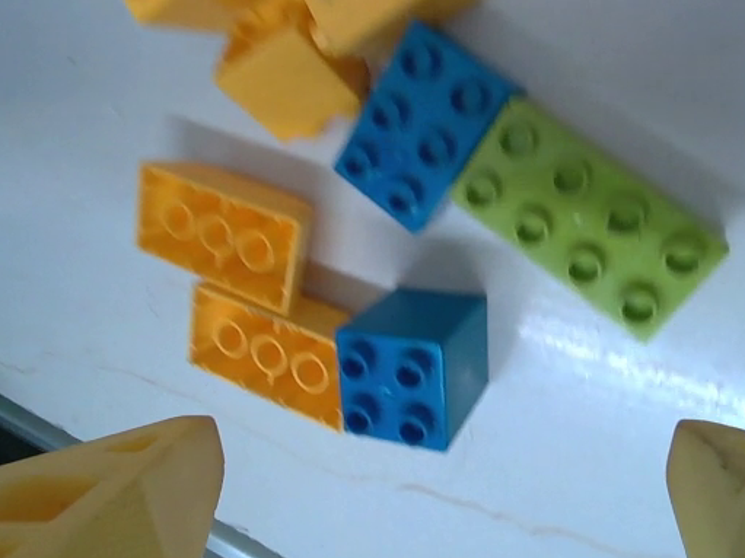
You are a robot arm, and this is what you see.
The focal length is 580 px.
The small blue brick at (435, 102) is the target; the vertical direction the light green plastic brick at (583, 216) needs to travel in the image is up.
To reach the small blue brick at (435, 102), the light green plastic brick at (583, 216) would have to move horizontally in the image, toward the left.
